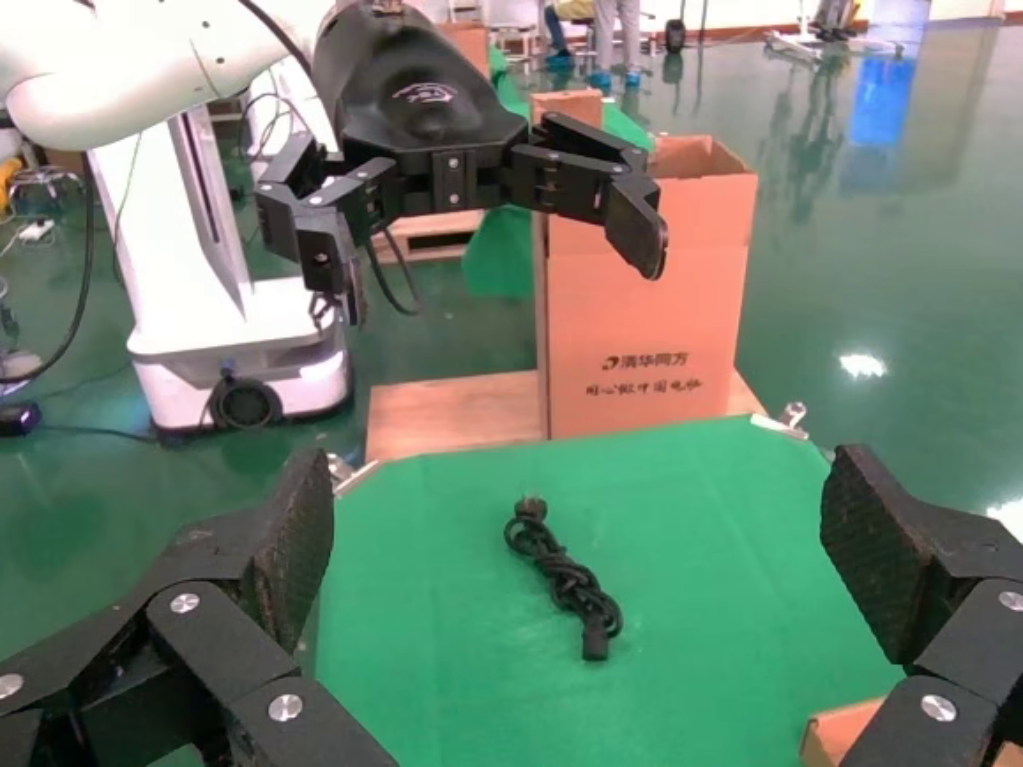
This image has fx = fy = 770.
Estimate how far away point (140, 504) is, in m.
2.20
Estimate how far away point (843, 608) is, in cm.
74.6
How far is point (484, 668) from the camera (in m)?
0.71
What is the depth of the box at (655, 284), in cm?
156.7
